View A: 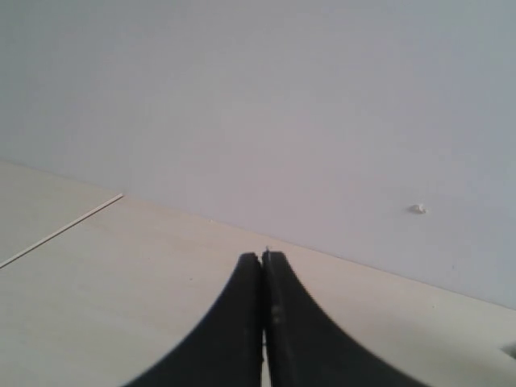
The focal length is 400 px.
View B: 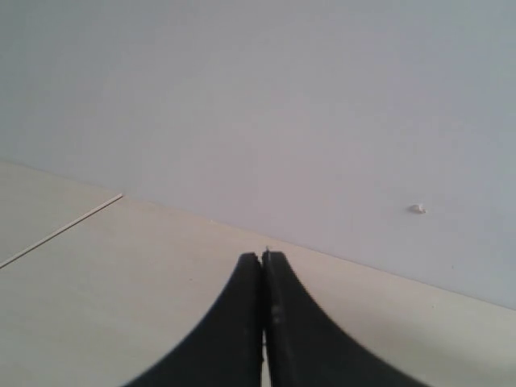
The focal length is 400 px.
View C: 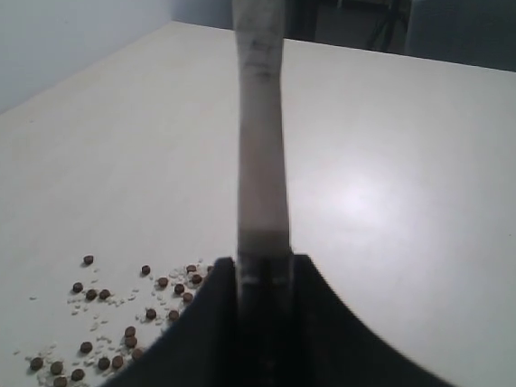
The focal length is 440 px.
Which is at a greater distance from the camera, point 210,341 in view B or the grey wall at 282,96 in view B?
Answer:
The grey wall at 282,96 in view B, I'd say.
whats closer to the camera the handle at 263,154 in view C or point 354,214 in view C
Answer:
I'd say the handle at 263,154 in view C.
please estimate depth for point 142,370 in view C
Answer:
Its depth is about 7.0 cm.
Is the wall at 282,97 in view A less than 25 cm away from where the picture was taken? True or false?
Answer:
false
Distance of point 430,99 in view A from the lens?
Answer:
I'd estimate 56.8 cm.
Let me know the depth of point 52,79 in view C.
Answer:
62.8 cm, roughly.
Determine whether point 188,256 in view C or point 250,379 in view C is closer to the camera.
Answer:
Closer: point 250,379 in view C
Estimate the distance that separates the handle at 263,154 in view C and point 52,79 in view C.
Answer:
My estimate is 62.5 cm.
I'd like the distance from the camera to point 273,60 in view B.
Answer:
About 59.3 cm.
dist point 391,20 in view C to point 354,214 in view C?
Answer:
Roughly 182.2 cm in a straight line.
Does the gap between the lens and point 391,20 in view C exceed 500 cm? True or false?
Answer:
false
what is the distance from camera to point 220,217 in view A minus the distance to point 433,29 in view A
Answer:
Point 220,217 in view A is farther by 18.0 cm.
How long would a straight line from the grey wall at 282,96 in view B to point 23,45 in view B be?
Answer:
Somewhere around 44.5 cm.
